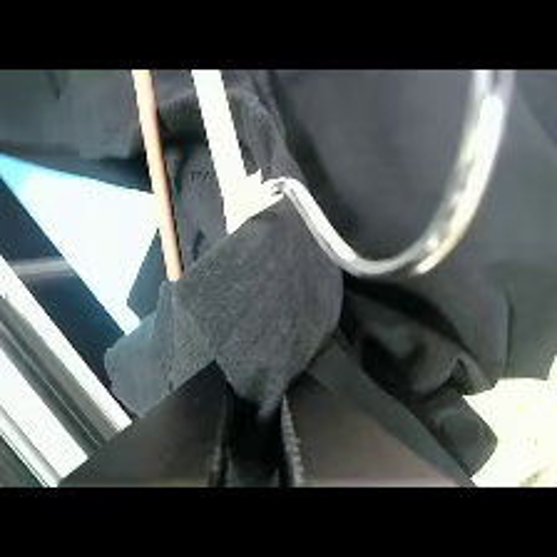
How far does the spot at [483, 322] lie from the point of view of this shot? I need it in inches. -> 14.2 inches or so.
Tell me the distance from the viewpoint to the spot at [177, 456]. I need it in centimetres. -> About 10.6 centimetres from the camera.
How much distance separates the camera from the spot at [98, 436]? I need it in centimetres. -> The spot at [98, 436] sits about 43.3 centimetres away.
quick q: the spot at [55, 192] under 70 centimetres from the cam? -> Yes
